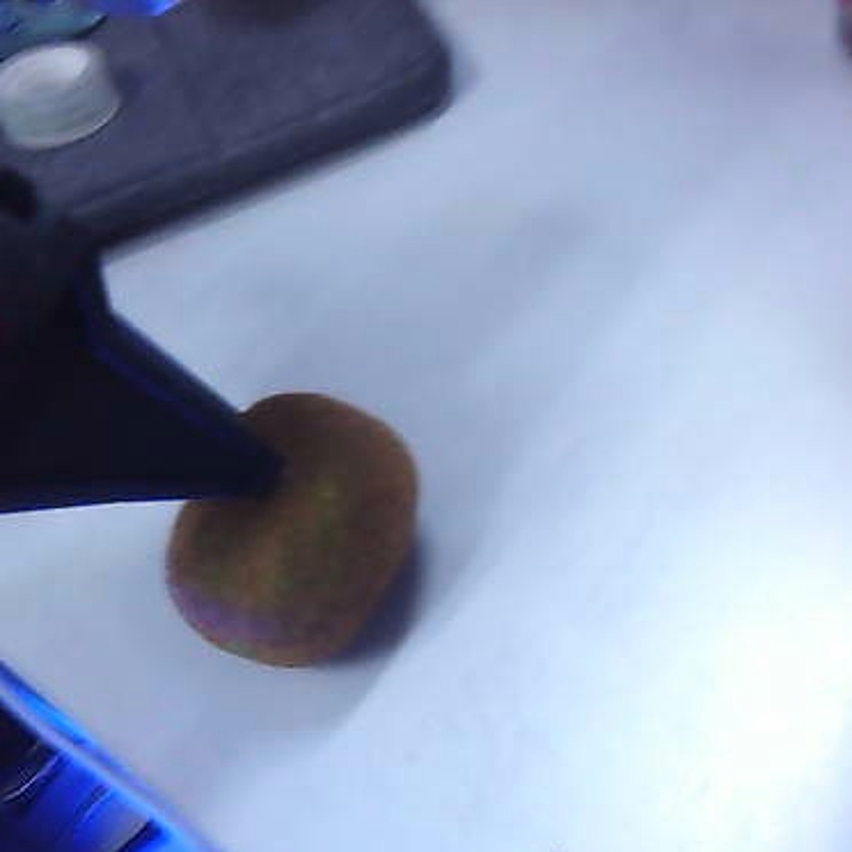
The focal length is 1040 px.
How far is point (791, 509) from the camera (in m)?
0.280
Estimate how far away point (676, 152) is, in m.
0.376
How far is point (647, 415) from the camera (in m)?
0.308
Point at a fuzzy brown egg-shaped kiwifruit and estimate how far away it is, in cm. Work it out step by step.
Location: (280, 576)
Opposite edges: (221, 645), (373, 417)
Size in the image = √((373 − 221)² + (645 − 417)²) = 274 px
True size ≈ 6.8 cm
Depth = focal length × true size ÷ size in the image = 1040 × 6.8 ÷ 274 = 25.8 cm
